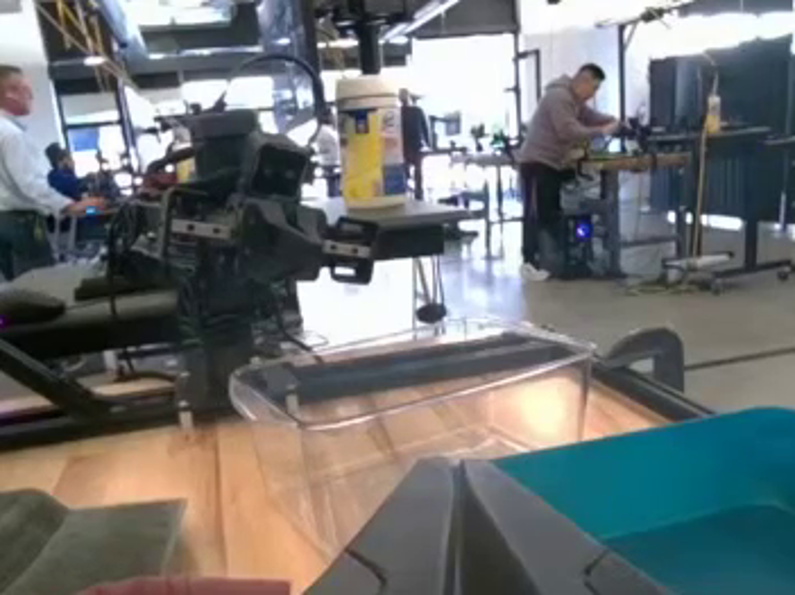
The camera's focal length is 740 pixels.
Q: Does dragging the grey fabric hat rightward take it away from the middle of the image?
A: no
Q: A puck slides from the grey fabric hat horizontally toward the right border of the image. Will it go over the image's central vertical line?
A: yes
